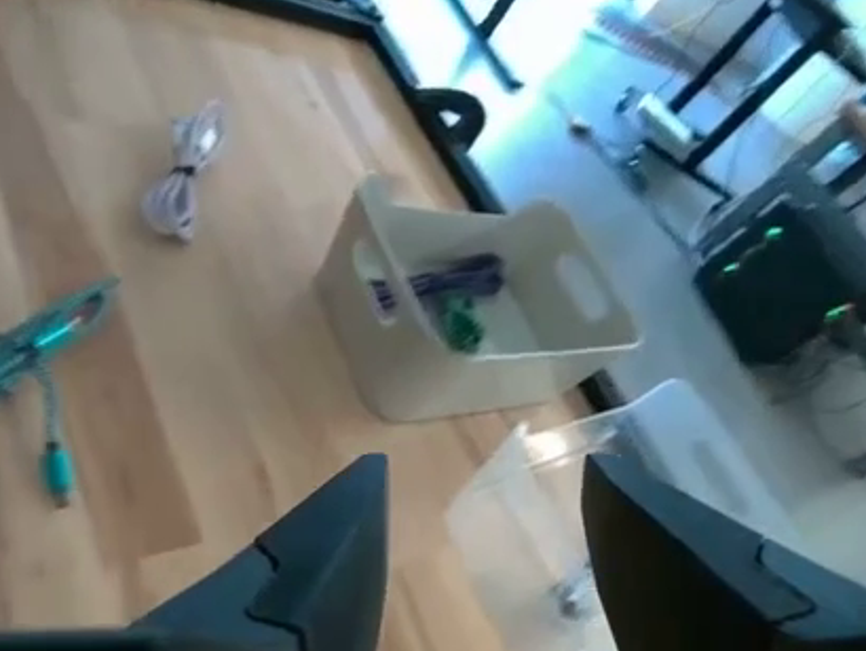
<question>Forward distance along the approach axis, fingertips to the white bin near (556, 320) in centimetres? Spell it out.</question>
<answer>forty-one centimetres</answer>
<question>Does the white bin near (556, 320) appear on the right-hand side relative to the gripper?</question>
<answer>yes</answer>
